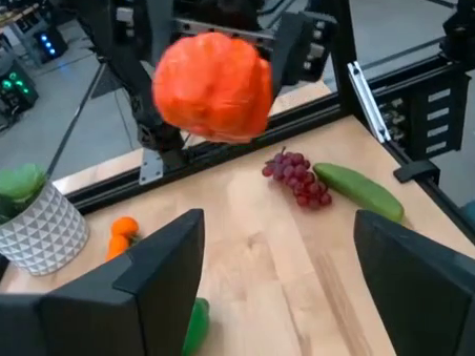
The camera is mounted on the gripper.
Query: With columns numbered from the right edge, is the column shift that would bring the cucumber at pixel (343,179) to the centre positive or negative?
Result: positive
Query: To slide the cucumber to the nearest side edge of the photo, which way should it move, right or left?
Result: right
